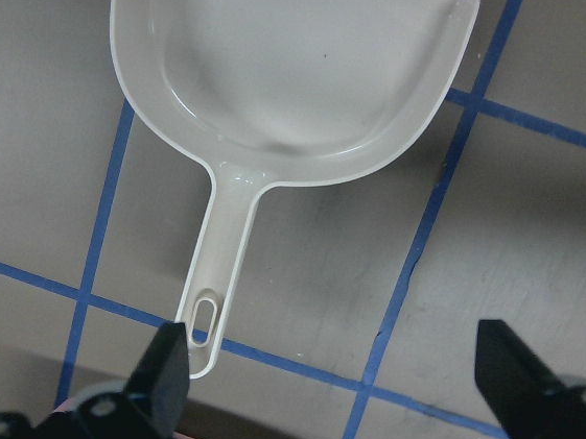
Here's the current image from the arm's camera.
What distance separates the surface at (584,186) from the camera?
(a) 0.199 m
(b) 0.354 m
b
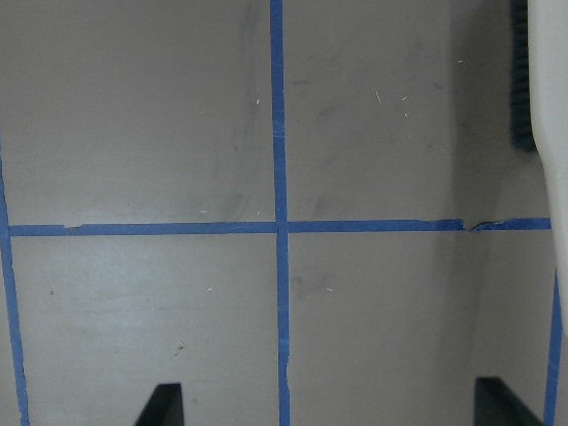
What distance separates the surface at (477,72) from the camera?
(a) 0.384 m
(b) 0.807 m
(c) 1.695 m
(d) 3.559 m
a
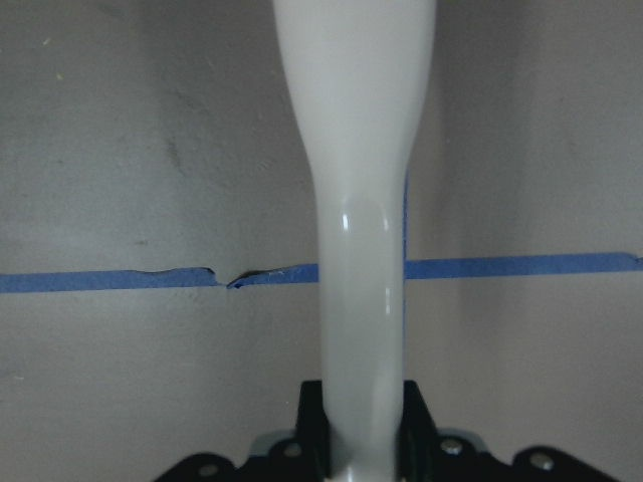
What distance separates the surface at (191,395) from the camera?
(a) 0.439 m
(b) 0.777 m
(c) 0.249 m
c
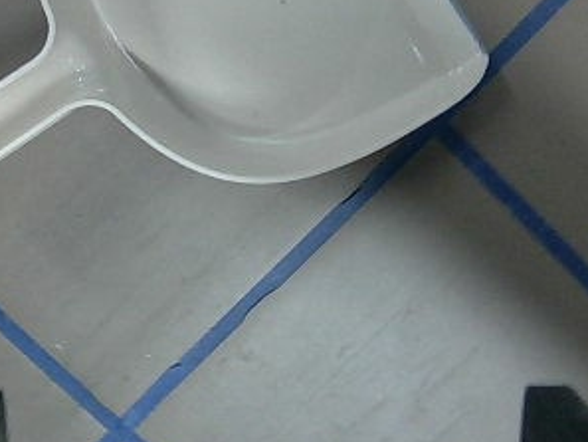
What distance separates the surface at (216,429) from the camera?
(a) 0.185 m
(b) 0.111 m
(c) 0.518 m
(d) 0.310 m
c
